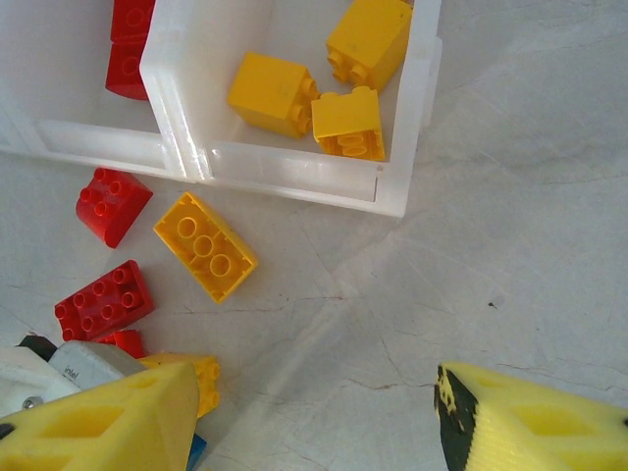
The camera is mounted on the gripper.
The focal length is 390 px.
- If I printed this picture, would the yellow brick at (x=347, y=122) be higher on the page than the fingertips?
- Yes.
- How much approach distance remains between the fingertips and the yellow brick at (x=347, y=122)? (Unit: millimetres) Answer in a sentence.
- Measured along the approach axis, the fingertips are short of the yellow brick at (x=347, y=122) by 119 millimeters.
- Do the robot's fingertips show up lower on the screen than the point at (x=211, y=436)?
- No.
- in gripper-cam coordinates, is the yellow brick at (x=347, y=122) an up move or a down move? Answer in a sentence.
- For pointing at the yellow brick at (x=347, y=122), the required shift in the wrist image is up.
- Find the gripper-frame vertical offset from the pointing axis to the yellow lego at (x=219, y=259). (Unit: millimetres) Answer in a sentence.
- The TCP, moving up or down in gripper coordinates to center on the yellow lego at (x=219, y=259), needs to go 37 millimeters down.
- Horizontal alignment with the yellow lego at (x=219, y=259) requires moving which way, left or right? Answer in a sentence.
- The yellow lego at (x=219, y=259) is positioned to the gripper's left.
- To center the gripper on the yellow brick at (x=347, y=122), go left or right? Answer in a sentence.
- Relative to my fingers, the yellow brick at (x=347, y=122) is on my right.
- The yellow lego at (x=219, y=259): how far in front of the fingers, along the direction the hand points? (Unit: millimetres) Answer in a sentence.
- Depth-wise, along the approach, the yellow lego at (x=219, y=259) lies in front of the fingers by 126 millimeters.
